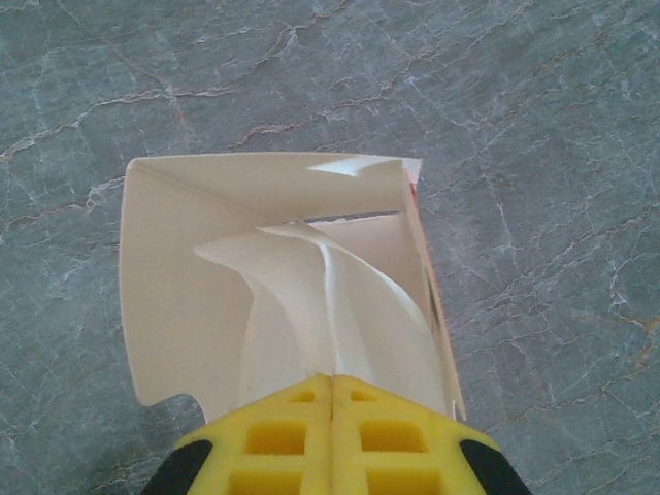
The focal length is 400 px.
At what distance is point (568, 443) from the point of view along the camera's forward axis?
0.194 metres

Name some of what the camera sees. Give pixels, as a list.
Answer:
- open cardboard box [170,278]
- white paper coffee filter [345,309]

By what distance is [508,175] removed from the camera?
202 mm

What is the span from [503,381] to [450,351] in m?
0.031

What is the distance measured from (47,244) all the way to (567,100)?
272mm

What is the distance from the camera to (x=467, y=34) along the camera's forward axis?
20.6 centimetres

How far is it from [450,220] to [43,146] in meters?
0.207

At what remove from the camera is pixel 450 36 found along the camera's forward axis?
20.6cm

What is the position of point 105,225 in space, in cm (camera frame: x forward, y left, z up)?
(19.8, 11.3, 0.9)

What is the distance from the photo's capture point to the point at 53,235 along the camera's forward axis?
0.198m

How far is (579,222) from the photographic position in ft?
0.659

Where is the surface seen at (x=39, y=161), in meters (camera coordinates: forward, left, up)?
(0.200, 0.148, 0.041)

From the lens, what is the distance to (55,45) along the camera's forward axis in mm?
204

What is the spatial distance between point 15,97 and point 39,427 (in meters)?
0.164

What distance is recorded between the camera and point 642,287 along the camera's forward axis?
19.9cm
